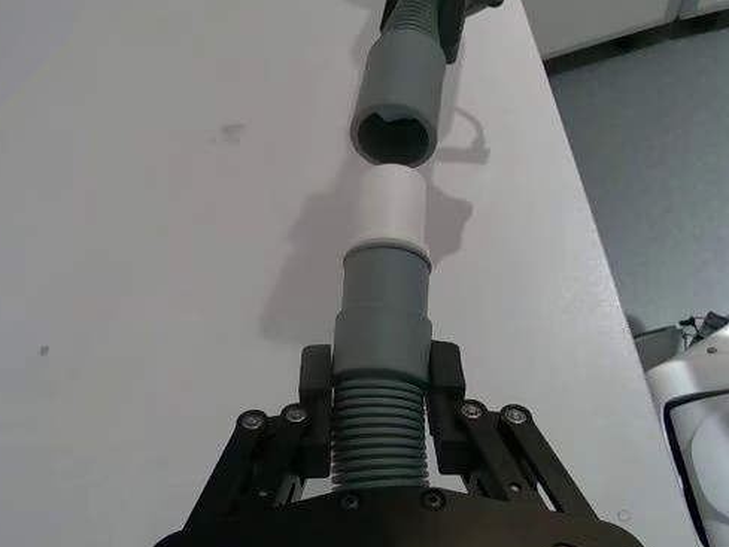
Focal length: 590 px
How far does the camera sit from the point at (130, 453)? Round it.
26 cm

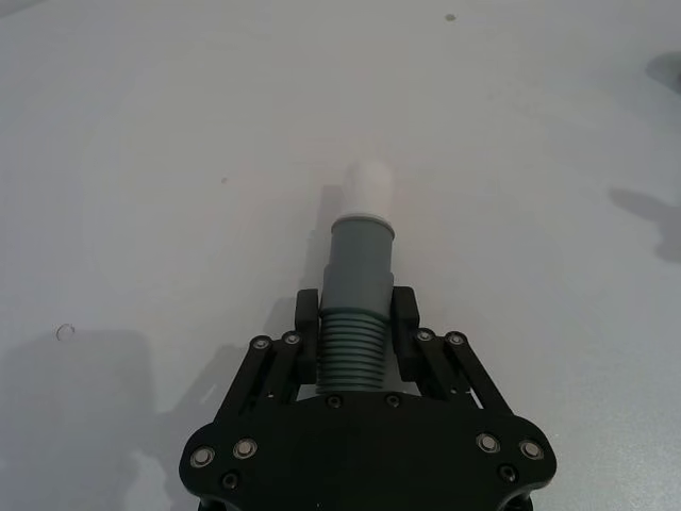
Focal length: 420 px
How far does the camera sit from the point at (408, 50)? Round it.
22 cm

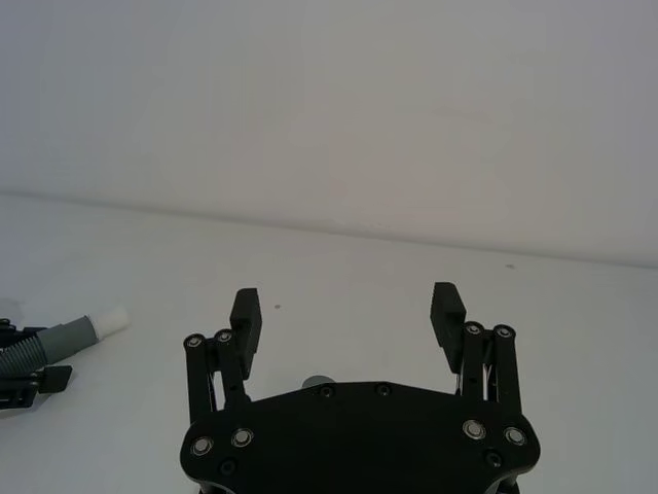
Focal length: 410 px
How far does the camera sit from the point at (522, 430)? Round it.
10 cm

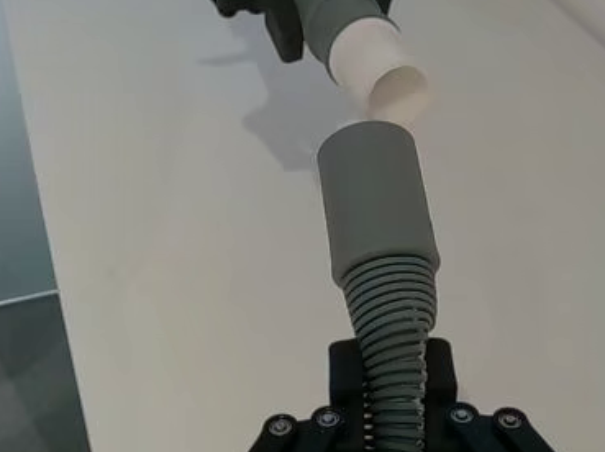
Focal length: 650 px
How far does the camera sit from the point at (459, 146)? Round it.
40 cm

